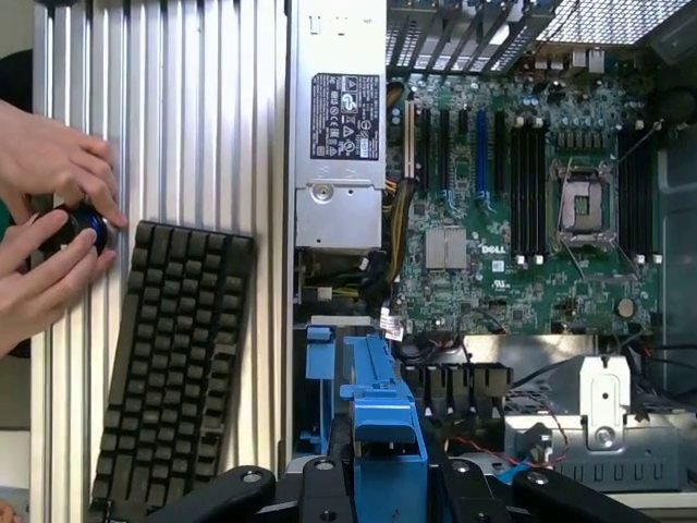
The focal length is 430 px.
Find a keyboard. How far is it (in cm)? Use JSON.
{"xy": [182, 313], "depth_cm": 44.1}
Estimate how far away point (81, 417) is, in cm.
46.7
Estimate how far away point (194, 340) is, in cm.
43.9
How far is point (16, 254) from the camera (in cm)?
40.4
